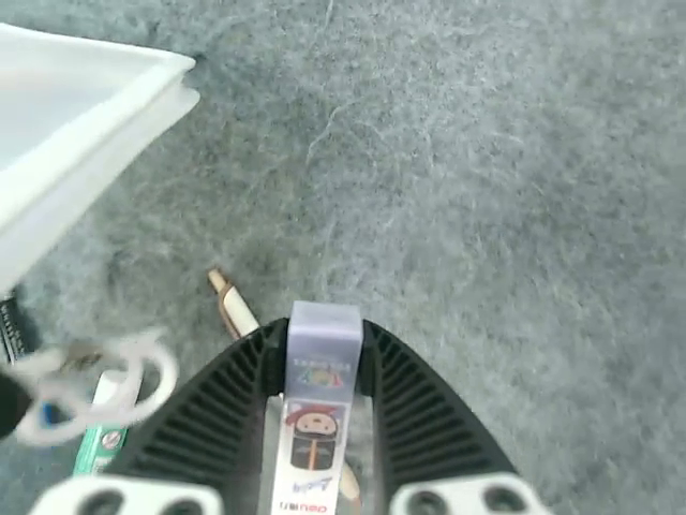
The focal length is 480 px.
Distance of the point at x=398, y=159 from the lens?
about 25.2 cm
Compute the depth of the point at x=347, y=39 in camera coordinates.
about 24.9 cm
The point at x=189, y=195 vs the small rectangular eraser seen at x=319, y=376: is the first one nearer the camera? (Y/N)
N
